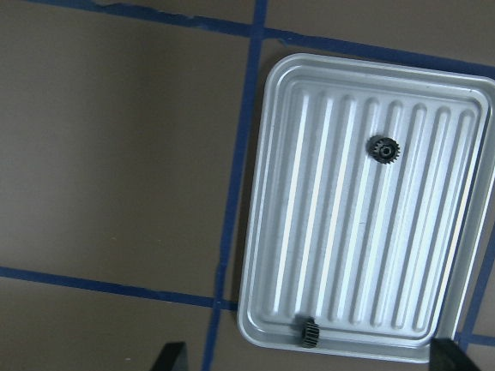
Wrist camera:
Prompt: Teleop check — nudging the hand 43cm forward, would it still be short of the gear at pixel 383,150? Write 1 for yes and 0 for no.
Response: 0

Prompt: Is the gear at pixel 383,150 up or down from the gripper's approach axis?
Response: In the gripper frame, pointing straight at the gear at pixel 383,150 requires the gripper to move up.

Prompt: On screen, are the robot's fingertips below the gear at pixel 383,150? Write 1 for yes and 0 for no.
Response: 1.

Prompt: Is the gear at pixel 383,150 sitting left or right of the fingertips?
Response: In the photo, the gear at pixel 383,150 is found to the right of the gripper.

